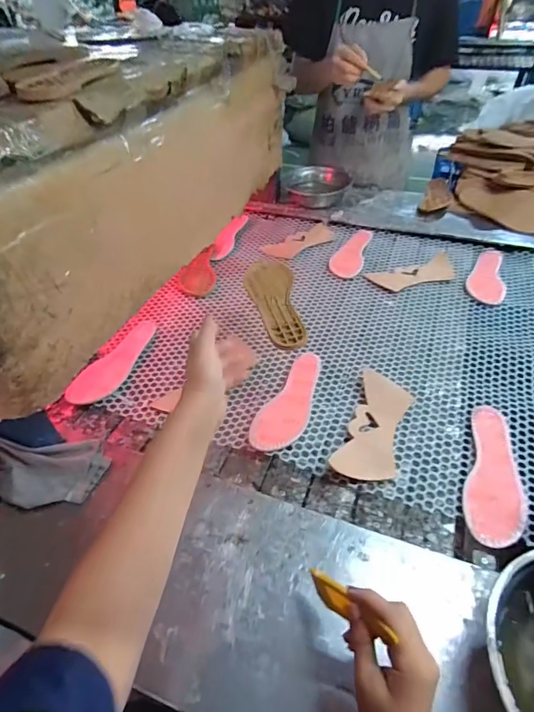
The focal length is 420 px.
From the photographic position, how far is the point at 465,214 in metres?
1.127

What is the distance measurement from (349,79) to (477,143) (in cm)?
48.4

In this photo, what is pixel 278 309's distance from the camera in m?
0.681

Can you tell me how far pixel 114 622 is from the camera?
0.342 metres

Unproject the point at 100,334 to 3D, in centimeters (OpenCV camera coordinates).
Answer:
(-24.1, -3.1, 60.8)

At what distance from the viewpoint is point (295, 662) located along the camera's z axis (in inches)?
16.55

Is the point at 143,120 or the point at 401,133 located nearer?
the point at 143,120

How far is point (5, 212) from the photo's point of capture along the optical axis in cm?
44.7

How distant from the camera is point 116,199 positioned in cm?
60.1

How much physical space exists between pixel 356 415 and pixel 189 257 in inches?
16.85

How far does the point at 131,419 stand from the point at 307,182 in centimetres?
90.2

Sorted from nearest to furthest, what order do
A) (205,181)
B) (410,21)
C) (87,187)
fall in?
(87,187) → (205,181) → (410,21)

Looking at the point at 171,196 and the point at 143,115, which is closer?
the point at 143,115

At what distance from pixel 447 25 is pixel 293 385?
3.637 feet

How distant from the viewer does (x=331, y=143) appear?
123.3 centimetres

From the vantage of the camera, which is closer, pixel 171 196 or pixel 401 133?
pixel 171 196

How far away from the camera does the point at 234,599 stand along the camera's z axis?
0.466 m

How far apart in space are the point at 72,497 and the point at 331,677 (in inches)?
14.90

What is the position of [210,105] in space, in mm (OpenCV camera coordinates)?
(-104, -458, 767)

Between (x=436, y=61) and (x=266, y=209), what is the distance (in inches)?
24.54

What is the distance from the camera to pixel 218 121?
2.663 ft

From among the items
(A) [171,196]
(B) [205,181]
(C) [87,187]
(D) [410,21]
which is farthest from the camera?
(D) [410,21]

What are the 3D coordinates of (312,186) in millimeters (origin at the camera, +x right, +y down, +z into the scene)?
(136, -507, 1248)
